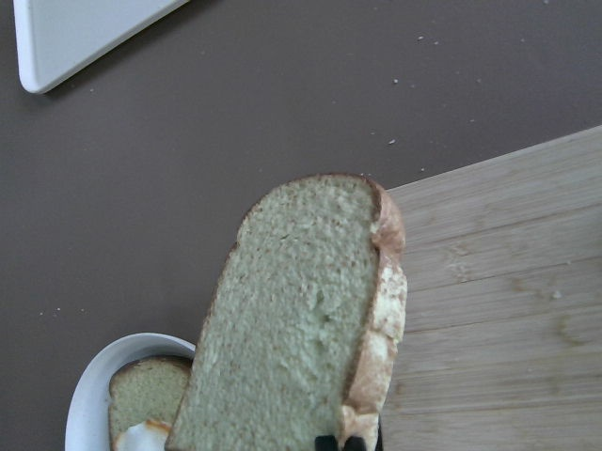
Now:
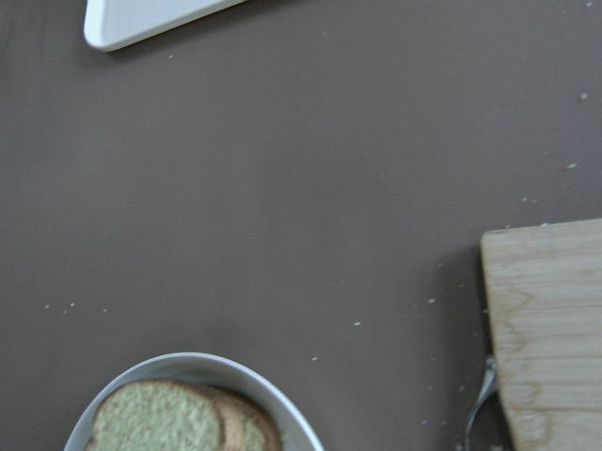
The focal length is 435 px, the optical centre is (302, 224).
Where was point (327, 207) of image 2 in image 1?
[225, 202]
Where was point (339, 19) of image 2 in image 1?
[213, 38]
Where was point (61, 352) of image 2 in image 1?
[58, 348]
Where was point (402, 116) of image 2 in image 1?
[269, 117]
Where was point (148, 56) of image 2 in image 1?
[75, 92]
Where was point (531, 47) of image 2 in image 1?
[356, 43]
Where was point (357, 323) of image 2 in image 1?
hidden
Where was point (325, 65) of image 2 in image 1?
[209, 81]
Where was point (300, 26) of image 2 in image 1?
[185, 48]
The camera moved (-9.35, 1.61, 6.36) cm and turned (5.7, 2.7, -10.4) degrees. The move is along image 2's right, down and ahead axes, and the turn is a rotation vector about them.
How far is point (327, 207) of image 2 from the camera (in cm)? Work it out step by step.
In image 1: (225, 202)
Lens distortion: small
Corrected for the turn = (225, 202) rotated by (-5.7, -2.7, 10.4) degrees = (205, 230)
Disparity in x = 205 - 327 = -122 px
Pixels from centre = 205 - 302 = -97 px
Depth = (focal length * move right - pixels from centre * move ahead) / disparity = (435 * (-9.35) - (-97) * 6.36) / (-122) = (-4067.25 - (-616.92)) / (-122) = -3450.33 / (-122) = 28.3 cm
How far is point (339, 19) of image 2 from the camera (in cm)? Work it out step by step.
In image 1: (213, 38)
Lens distortion: small
Corrected for the turn = (213, 38) rotated by (-5.7, -2.7, 10.4) degrees = (226, 71)
Disparity in x = 226 - 339 = -113 px
Pixels from centre = 226 - 302 = -76 px
Depth = (focal length * move right - pixels from centre * move ahead) / disparity = (435 * (-9.35) - (-76) * 6.36) / (-113) = (-4067.25 - (-483.36)) / (-113) = -3583.89 / (-113) = 31.7 cm
